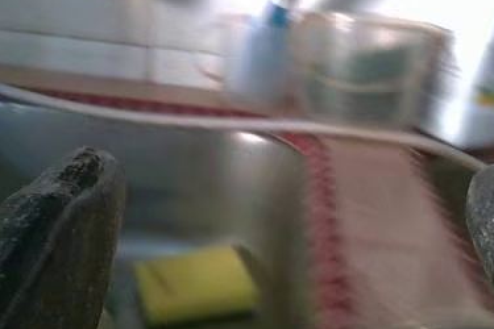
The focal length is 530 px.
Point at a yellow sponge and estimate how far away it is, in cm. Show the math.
Position in the image: (206, 283)
Opposite edges: (141, 297), (250, 275)
Size in the image = √((250 − 141)² + (297 − 275)²) = 111 px
True size ≈ 9.4 cm
Depth = focal length × true size ÷ size in the image = 530 × 9.4 ÷ 111 = 44.9 cm
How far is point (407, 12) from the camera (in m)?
0.509
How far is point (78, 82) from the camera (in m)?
0.520
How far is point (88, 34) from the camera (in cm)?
53.4
